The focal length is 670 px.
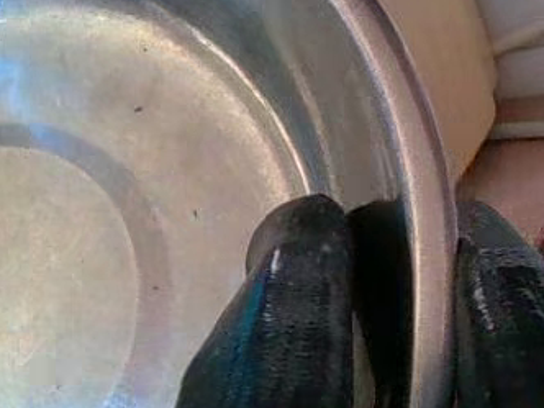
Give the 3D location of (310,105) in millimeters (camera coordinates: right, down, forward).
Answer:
(7, -17, 113)

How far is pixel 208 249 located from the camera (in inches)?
4.93

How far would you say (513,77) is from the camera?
0.43 meters

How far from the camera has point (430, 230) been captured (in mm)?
76

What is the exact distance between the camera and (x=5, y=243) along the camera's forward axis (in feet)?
0.45

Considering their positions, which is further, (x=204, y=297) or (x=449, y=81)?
(x=449, y=81)

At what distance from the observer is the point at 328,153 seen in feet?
0.37

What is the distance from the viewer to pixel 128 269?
0.425 ft

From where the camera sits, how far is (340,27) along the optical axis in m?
0.09

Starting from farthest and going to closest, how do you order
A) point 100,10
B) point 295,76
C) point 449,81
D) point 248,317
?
point 449,81 > point 100,10 > point 295,76 > point 248,317

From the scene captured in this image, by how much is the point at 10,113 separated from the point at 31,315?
44 millimetres

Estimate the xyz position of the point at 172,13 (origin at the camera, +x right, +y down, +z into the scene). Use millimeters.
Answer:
(-19, -38, 132)

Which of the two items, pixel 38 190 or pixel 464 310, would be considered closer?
pixel 464 310

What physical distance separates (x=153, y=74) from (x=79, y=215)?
0.03 metres

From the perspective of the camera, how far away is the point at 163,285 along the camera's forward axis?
12.7 centimetres

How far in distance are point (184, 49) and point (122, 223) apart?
0.04 metres

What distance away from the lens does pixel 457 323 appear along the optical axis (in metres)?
0.07

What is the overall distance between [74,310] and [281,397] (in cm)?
8.0

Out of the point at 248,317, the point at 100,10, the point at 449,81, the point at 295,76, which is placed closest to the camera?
the point at 248,317

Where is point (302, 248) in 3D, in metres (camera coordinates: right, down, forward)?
(0.003, 0.005, 0.073)

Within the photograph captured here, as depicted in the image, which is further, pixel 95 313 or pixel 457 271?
pixel 95 313

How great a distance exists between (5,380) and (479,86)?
1.004 ft
